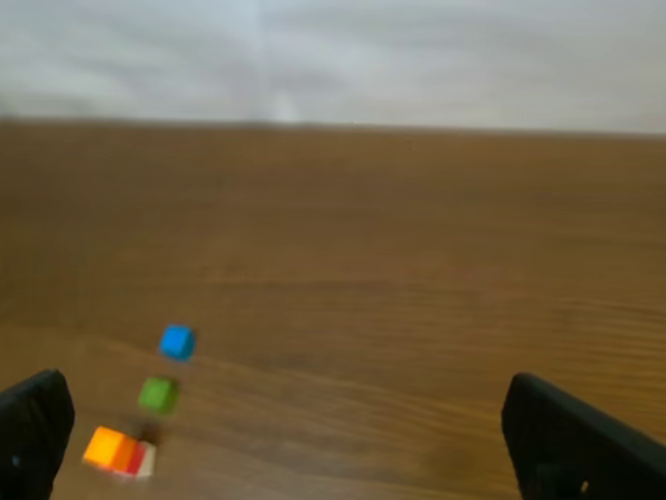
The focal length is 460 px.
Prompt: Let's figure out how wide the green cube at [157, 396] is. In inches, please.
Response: Approx. 1.4in

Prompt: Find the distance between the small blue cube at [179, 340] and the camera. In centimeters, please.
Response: Approx. 48.5cm

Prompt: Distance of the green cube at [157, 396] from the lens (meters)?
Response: Approx. 0.450m

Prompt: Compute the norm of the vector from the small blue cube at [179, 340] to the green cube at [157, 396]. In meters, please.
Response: Approx. 0.062m

